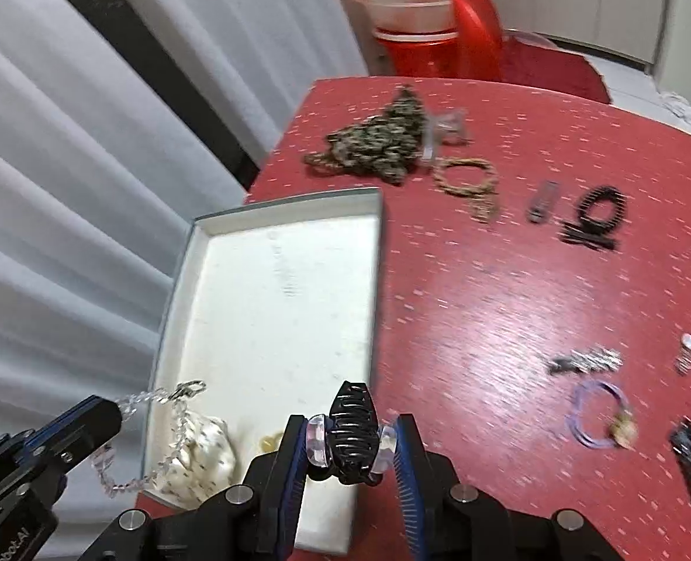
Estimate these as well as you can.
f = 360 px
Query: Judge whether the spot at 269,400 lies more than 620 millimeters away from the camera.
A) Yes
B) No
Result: B)
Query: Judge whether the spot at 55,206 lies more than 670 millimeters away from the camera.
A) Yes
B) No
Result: B)
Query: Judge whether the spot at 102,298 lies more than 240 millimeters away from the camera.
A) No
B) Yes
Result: B)
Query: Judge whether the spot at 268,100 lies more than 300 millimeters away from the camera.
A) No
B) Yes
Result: B)
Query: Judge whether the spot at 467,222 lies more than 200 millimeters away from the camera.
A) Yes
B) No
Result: A)
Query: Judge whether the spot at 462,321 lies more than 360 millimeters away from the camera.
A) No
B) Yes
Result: A)
